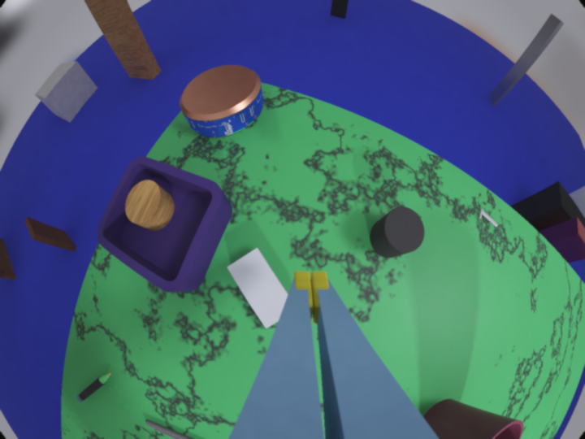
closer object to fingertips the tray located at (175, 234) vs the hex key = the tray
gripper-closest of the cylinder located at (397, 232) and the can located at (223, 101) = the cylinder
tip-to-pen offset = left: 0.208 metres / down: 0.132 metres / back: 0.038 metres
